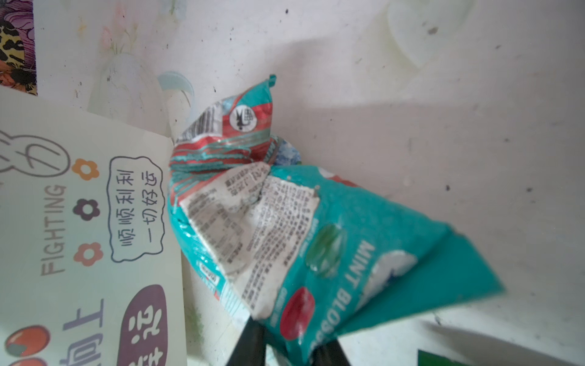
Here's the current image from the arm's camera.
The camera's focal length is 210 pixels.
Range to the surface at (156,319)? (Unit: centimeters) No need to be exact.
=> ~16 centimetres
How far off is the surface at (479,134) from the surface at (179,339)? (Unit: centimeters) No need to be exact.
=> ~24 centimetres
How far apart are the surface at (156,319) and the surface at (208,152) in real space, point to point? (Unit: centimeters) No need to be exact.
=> ~14 centimetres
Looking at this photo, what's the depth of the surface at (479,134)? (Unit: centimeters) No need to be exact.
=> ~9 centimetres
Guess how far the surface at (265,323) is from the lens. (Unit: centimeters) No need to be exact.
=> ~7 centimetres
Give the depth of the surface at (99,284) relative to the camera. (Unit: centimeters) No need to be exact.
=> ~13 centimetres
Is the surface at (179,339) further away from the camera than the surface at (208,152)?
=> yes
